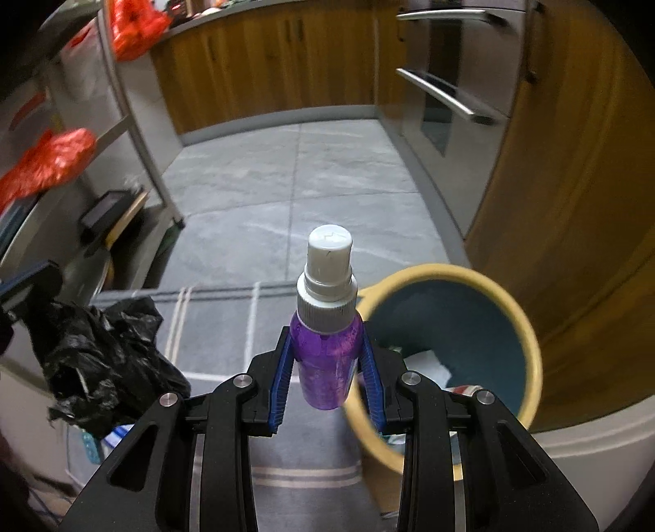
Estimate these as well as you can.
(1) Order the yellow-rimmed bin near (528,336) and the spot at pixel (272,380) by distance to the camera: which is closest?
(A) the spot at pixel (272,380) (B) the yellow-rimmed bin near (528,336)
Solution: (A)
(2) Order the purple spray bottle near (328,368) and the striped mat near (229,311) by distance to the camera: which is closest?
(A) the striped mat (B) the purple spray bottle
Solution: (B)
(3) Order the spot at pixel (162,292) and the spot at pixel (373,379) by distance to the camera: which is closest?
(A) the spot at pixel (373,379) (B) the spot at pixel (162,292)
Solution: (A)
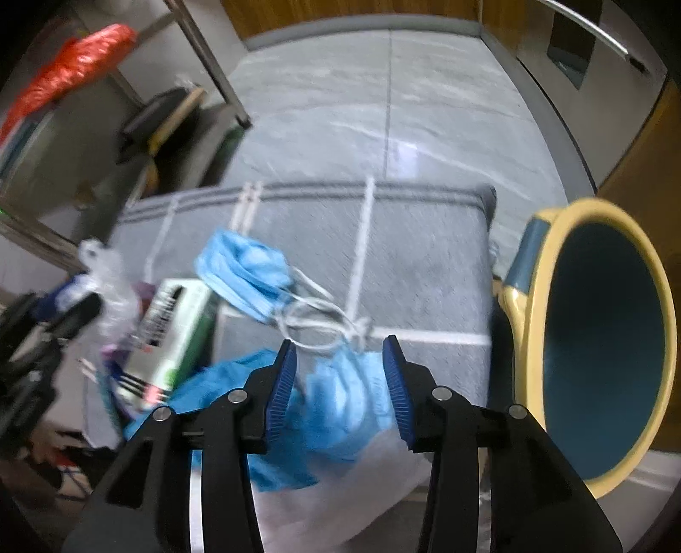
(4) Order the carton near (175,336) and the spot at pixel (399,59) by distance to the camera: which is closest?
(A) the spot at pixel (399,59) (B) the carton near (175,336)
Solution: (B)
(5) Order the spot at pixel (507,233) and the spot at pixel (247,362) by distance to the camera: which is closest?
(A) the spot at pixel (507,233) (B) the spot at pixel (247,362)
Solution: (B)
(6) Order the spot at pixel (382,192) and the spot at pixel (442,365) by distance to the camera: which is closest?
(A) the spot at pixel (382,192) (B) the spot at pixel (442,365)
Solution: (B)
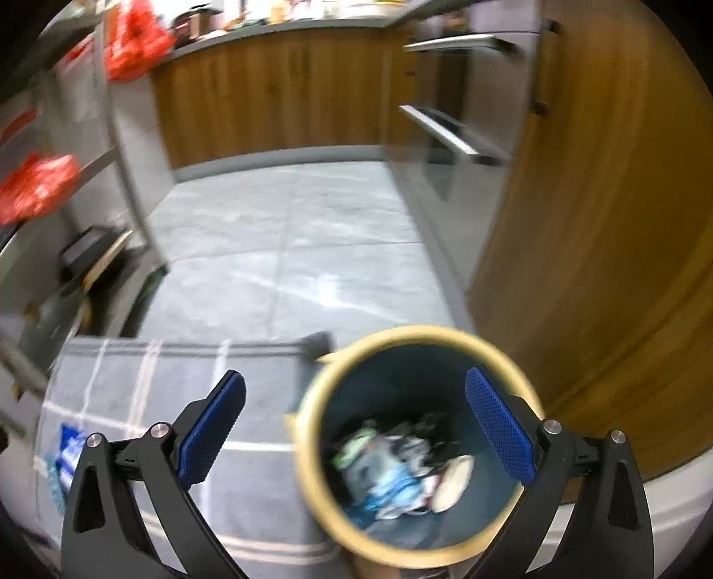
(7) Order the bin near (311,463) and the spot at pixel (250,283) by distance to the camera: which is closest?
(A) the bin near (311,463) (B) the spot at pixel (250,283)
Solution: (A)
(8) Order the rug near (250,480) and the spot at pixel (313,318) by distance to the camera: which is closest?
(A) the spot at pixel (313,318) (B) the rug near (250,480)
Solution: (B)
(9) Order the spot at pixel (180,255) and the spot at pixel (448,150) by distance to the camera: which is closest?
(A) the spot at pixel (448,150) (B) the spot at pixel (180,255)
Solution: (A)
